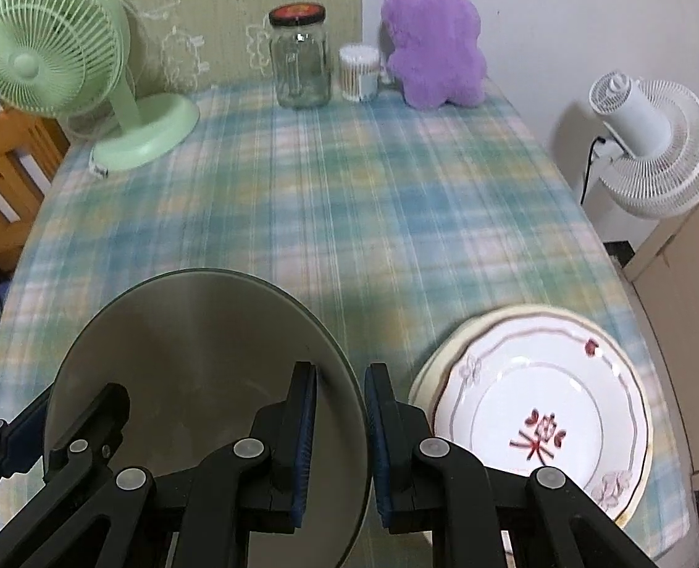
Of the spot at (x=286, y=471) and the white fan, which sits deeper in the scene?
the white fan
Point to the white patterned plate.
(x=538, y=412)
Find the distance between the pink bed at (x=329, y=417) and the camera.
not found
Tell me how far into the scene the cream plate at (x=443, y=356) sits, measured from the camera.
26.0 cm
